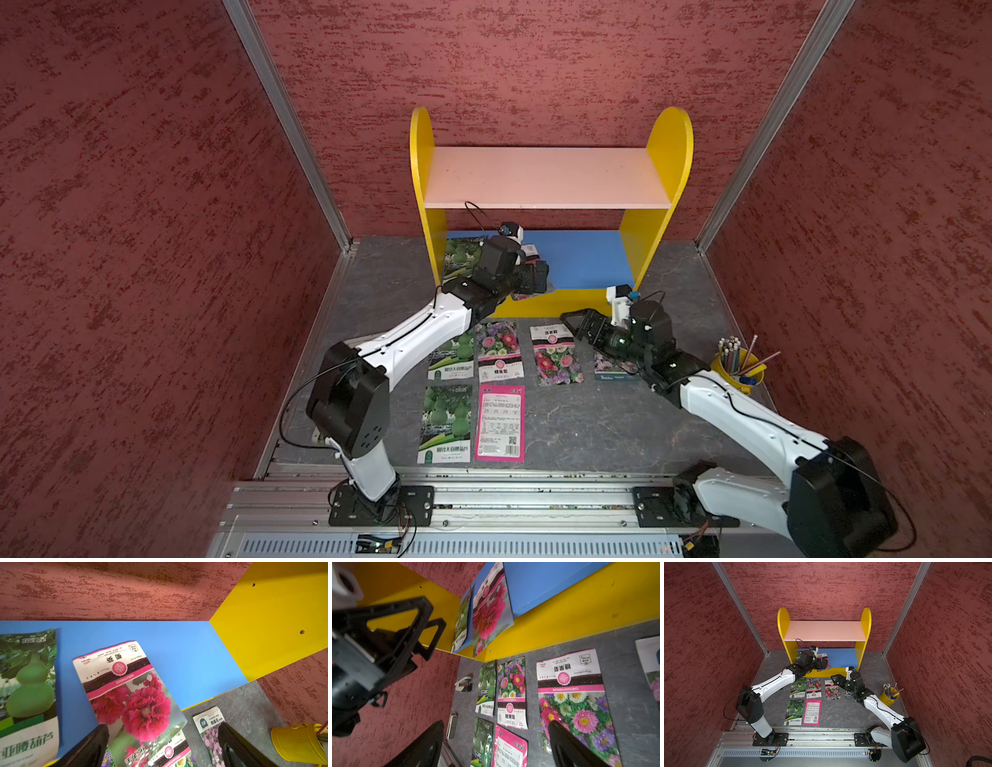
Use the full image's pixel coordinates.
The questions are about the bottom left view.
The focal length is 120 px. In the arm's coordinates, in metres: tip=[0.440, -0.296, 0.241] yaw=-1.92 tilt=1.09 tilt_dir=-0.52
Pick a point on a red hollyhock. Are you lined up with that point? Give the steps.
Red hollyhock: at (142, 704)
Going straight down, the gripper lands at: (144, 735)
Offset right in the picture ~ -0.008 m
Offset up in the picture ~ 0.040 m
Picture right, in the arm's axes = (cos(yaw), sin(yaw)) = (cos(-1.92), sin(-1.92)) = (-0.342, -0.940)
Picture up, in the arm's axes = (-sin(yaw), cos(yaw)) = (0.940, -0.342)
Move = offset right * picture right + offset up * picture up = -0.008 * (-0.342, -0.940) + 0.040 * (0.940, -0.342) = (0.040, -0.006) m
Target = tip + move = (0.440, -0.296) + (0.040, -0.006) = (0.480, -0.302) m
Length of the move = sqrt(0.040**2 + (-0.006)**2) = 0.040 m
Lined up (within 0.02 m)? 0.040 >= 0.02, so no
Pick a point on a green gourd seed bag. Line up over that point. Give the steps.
Green gourd seed bag: at (30, 686)
Going straight down, the gripper lands at: (144, 735)
Offset right in the picture ~ -0.149 m
Offset up in the picture ~ 0.047 m
Picture right, in the arm's axes = (cos(yaw), sin(yaw)) = (cos(-1.92), sin(-1.92)) = (-0.342, -0.940)
Picture up, in the arm's axes = (-sin(yaw), cos(yaw)) = (0.940, -0.342)
Move = offset right * picture right + offset up * picture up = -0.149 * (-0.342, -0.940) + 0.047 * (0.940, -0.342) = (0.095, 0.124) m
Target = tip + move = (0.440, -0.296) + (0.095, 0.124) = (0.535, -0.172) m
Length of the move = sqrt(0.095**2 + 0.124**2) = 0.156 m
Lined up to begin with (within 0.02 m)? 0.156 >= 0.02, so no
